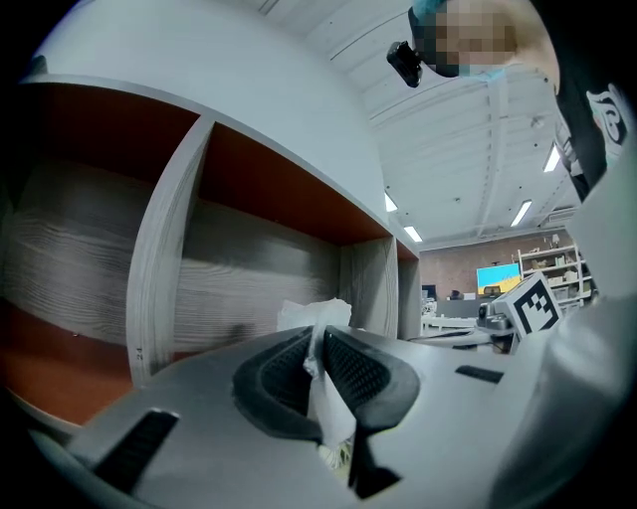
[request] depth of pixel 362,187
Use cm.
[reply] 50.3 centimeters
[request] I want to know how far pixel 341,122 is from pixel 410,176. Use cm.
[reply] 214.6 centimeters
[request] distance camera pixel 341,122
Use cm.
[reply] 48.3 centimeters
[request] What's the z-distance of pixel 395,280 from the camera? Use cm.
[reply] 24.8 centimeters
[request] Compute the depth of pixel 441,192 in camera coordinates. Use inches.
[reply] 85.8 inches
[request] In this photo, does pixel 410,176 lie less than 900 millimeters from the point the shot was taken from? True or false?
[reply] false
